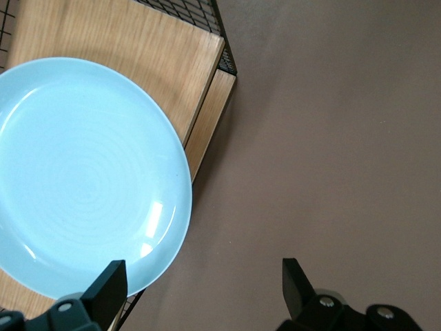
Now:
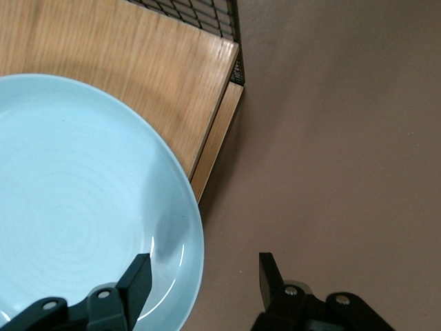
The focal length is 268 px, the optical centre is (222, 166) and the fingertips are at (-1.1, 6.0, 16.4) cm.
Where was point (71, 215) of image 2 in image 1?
[87, 174]
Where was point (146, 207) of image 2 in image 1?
[147, 168]
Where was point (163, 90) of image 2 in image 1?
[164, 73]
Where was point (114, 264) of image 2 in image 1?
[121, 213]
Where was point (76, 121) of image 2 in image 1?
[94, 96]
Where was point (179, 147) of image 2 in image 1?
[175, 119]
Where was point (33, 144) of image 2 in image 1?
[58, 114]
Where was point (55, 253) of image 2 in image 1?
[73, 205]
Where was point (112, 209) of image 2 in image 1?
[120, 170]
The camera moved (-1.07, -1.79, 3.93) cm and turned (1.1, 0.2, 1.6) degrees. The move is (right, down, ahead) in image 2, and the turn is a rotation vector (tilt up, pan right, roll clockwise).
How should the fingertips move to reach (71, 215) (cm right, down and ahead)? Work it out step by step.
In image 1: (87, 174)
Lens distortion: small
With the camera's turn undone = (87, 174) rotated by (-1.1, -0.2, -1.6) degrees = (86, 183)
Shift in y = 183 - 215 = -32 px
Pixels from centre = 183 - 166 = 17 px
Depth = (focal length × move down - pixels from centre × move ahead) / shift = (268 × (-1.79) - 17 × 3.93) / (-32) = (-479.72 - 66.81) / (-32) = -546.53 / (-32) = 17.1 cm
Right of the camera = (x - centre x) × depth / focal length = (71 - 222) × 17.1 / 268 = -9.6 cm
Down from the camera = (y - centre y) × depth / focal length = (215 - 166) × 17.1 / 268 = 3.1 cm
From the fingertips = (right, down, depth) - fingertips = (-9.6, 3.1, 17.1) - (-1.1, 6.0, 16.4) = (-8.5, -2.9, 0.7) cm
Between the fingers? no
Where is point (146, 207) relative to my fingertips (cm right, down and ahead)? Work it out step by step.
In image 1: (147, 168)
Lens distortion: small
With the camera's turn undone = (147, 168) rotated by (-1.1, -0.2, -1.6) degrees = (146, 175)
Shift in y = 175 - 207 = -32 px
Pixels from centre = 175 - 166 = 9 px
Depth = (focal length × move down - pixels from centre × move ahead) / shift = (268 × (-1.79) - 9 × 3.93) / (-32) = (-479.72 - 35.37) / (-32) = -515.09 / (-32) = 16.1 cm
Right of the camera = (x - centre x) × depth / focal length = (146 - 222) × 16.1 / 268 = -4.6 cm
Down from the camera = (y - centre y) × depth / focal length = (207 - 166) × 16.1 / 268 = 2.5 cm
From the fingertips = (right, down, depth) - fingertips = (-4.6, 2.5, 16.1) - (-1.1, 6.0, 16.4) = (-3.5, -3.5, -0.3) cm
Between the fingers? no
